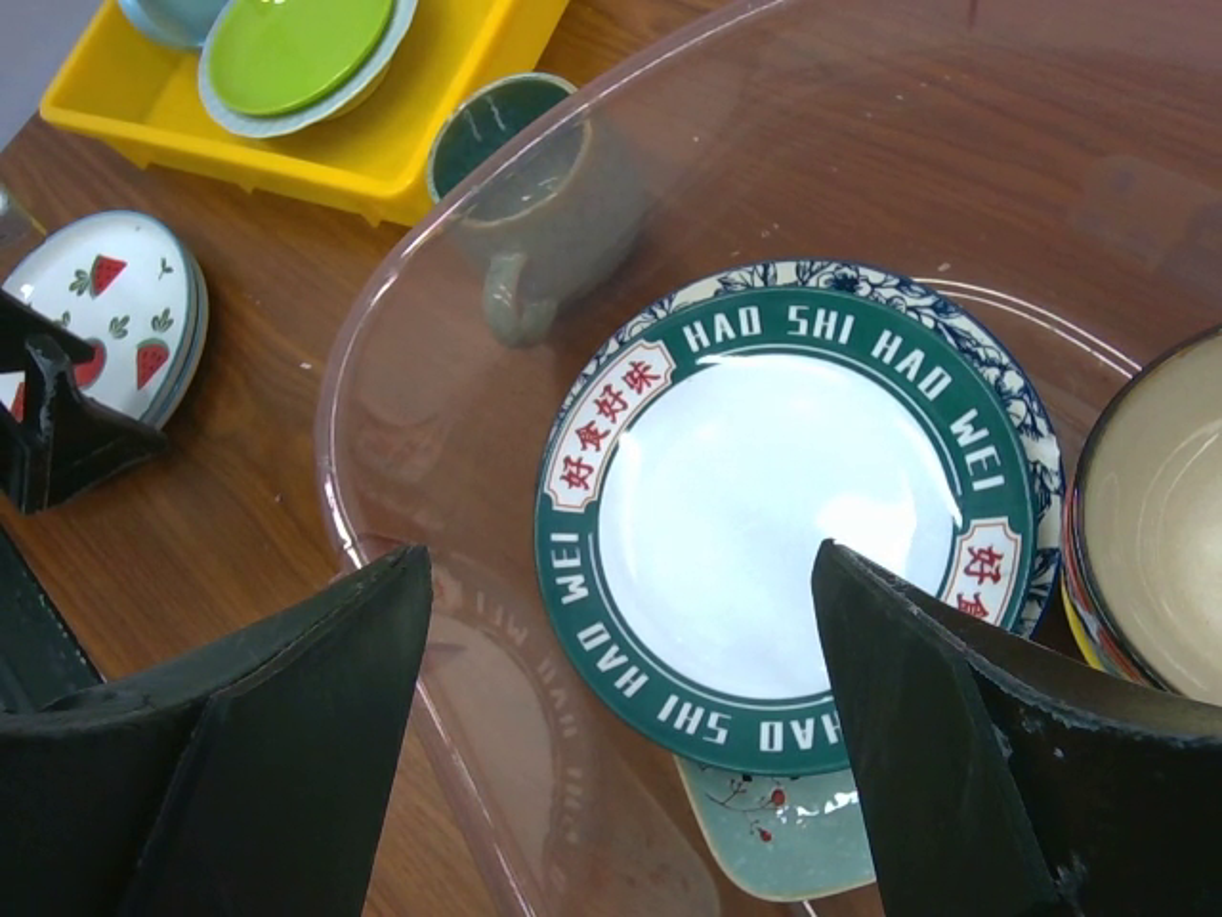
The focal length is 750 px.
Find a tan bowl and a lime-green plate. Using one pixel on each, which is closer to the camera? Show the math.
Tan bowl: pixel (1148, 524), depth ≈ 22.3 cm
Lime-green plate: pixel (281, 52), depth ≈ 52.0 cm
Depths: 22.3 < 52.0
Answer: tan bowl
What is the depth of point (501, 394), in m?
0.431
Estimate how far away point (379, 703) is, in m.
0.118
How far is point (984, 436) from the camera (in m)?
0.287
